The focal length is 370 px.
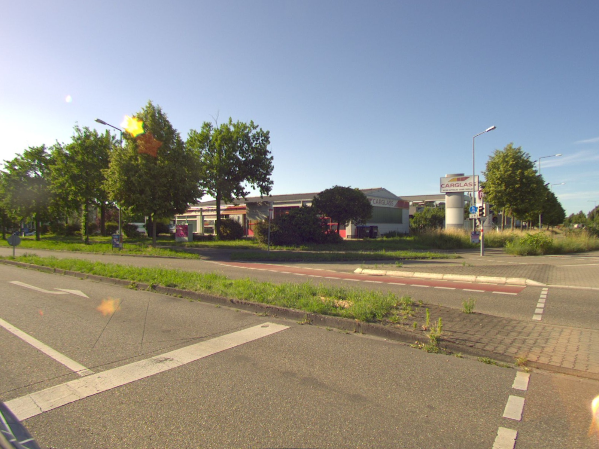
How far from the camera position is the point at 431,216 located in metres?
49.2

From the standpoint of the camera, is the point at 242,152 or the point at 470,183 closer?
the point at 242,152

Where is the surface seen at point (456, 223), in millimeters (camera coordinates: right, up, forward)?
(14538, 110, 34875)

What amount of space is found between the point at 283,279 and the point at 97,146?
86.0 feet

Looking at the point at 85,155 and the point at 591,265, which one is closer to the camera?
the point at 591,265

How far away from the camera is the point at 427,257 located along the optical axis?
21.1 m

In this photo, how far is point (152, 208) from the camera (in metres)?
23.1

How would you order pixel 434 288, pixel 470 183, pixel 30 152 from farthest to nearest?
pixel 30 152
pixel 470 183
pixel 434 288

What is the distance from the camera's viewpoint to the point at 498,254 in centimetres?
2351

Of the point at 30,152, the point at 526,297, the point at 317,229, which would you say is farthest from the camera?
the point at 30,152

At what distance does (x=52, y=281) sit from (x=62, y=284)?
1083 millimetres

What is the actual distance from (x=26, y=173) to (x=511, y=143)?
149 ft

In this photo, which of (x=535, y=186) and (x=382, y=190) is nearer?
(x=535, y=186)

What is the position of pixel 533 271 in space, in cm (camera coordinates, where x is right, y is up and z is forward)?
(810, -158, 1312)

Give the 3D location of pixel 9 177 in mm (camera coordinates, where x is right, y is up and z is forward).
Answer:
(-28543, 4515, 36221)

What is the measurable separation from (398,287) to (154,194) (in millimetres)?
17897

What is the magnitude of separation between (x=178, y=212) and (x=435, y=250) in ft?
60.0

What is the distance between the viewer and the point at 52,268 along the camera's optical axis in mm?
14071

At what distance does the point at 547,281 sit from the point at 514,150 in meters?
25.0

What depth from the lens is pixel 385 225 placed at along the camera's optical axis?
4411 cm

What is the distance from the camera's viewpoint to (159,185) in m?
23.6

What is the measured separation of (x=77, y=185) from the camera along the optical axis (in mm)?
28777

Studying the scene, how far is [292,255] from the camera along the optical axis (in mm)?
21850
